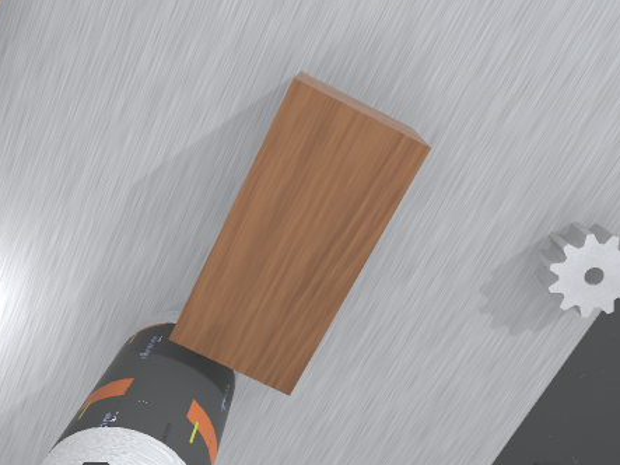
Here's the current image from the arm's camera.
1. For the surface at column 17, row 314 and the bottle at column 146, row 443, whose distance to the camera is larger?
the surface at column 17, row 314
2. What is the distance between the surface at column 344, row 91 and the gear at column 578, row 258, measured point to point, in centimeters?
13.1 centimeters
3. Tell me the distance between the camera and the gear at column 578, row 258. (in centimeters)
28.1 centimeters
4. How far off is the surface at column 533, row 147 from whoever took this picture, in centimeters?
28.6 centimeters
5. Next: the surface at column 512, row 367 or the block at column 298, row 233, which is closer to the camera?
the block at column 298, row 233
6. What is the distance between the camera and the surface at column 31, row 250, in centimeters?
31.0 centimeters
7. How much distance separates the camera from the surface at column 339, row 273, in centimeters?
24.8 centimeters
